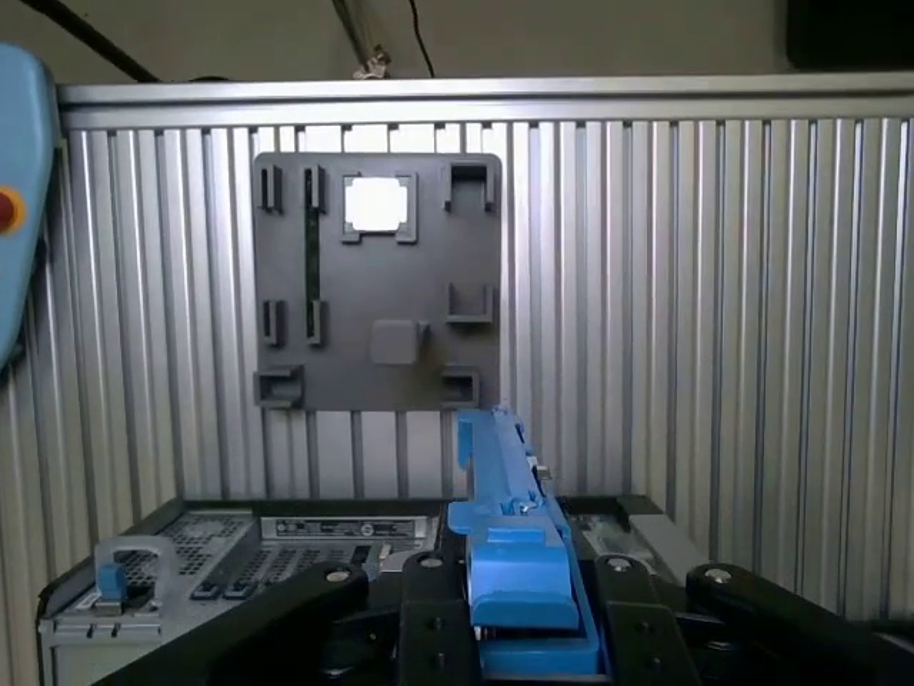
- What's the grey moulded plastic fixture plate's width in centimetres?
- Approx. 20.3 centimetres
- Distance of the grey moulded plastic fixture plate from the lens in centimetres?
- Approx. 47.0 centimetres
